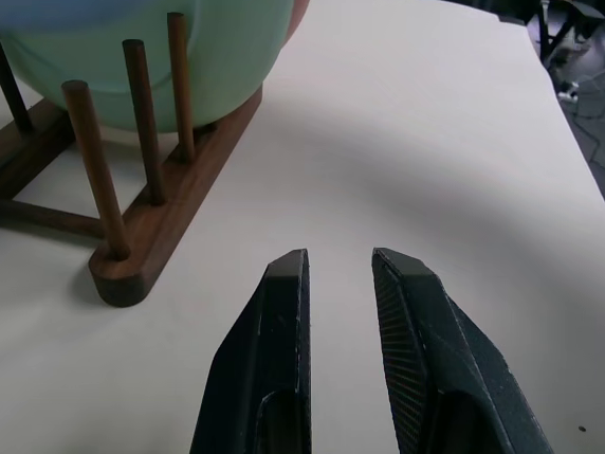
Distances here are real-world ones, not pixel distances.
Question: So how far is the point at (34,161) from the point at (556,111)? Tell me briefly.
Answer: That's roughly 42.5 centimeters.

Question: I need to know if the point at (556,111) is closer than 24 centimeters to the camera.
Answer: no

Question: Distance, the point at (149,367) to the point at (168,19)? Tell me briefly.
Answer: Roughly 14.8 centimeters.

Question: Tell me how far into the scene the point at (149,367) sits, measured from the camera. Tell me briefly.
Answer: Looks like 16.6 centimeters.

